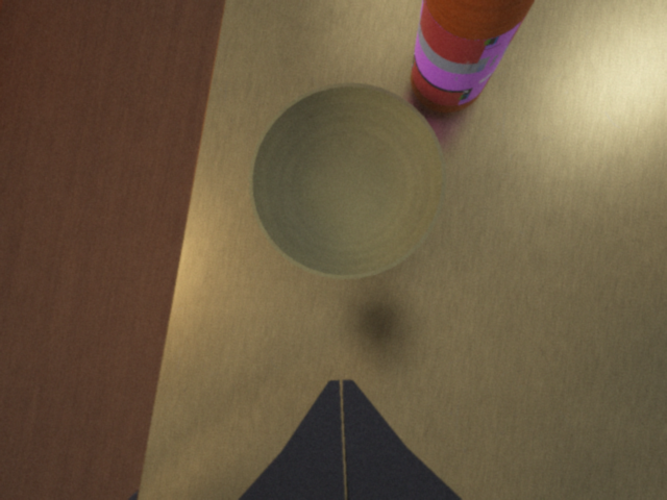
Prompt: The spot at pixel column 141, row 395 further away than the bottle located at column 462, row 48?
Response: Yes

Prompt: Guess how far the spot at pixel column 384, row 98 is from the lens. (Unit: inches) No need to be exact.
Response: 12 in

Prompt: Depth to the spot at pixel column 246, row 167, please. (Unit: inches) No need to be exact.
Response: 14 in

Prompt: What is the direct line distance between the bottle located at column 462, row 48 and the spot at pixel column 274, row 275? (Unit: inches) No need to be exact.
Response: 8 in

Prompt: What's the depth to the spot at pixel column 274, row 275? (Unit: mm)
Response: 349 mm

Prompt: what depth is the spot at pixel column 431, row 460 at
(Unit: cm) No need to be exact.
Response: 33 cm

